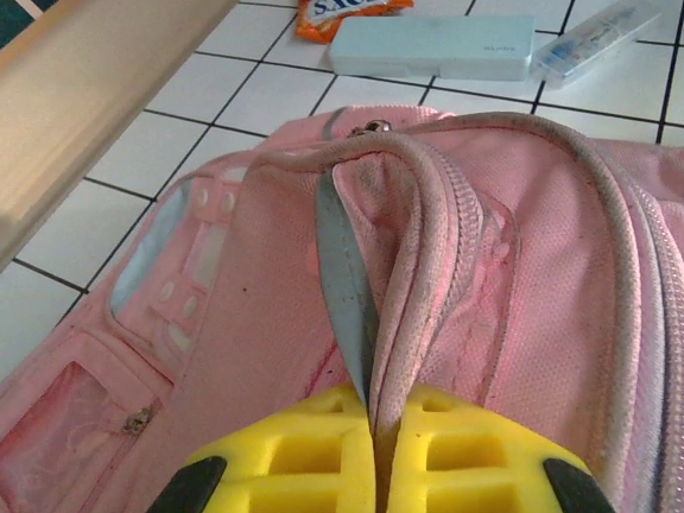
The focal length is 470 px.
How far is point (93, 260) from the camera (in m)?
0.41
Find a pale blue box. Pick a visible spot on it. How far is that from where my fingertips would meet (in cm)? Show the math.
Where the fingertips would meet: at (371, 408), depth ≈ 9.4 cm
Pale blue box: at (489, 48), depth ≈ 42.8 cm
Ahead = object depth - fingertip depth = 42.8 - 9.4 = 33.4 cm
Right of the fingertips ≈ 11.3 cm
Down from the fingertips ≈ -20.8 cm
Distance = √(ahead² + right² + down²) = √(33.4² + 11.3² + (-20.8)²) = 40.9 cm
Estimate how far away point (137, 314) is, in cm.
31.3
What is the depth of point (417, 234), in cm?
9.2
